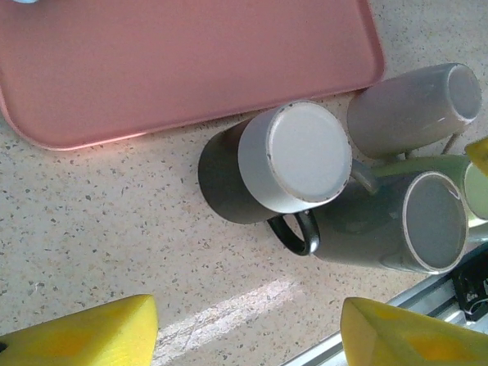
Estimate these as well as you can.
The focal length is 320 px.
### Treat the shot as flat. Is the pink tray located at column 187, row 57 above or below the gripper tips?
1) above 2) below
1

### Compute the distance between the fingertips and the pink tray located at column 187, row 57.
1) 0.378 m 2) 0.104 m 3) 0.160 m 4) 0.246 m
4

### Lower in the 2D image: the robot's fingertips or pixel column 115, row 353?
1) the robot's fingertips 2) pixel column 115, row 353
2

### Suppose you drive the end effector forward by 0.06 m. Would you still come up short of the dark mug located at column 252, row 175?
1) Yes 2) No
1

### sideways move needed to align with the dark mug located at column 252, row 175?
0.002 m to the right

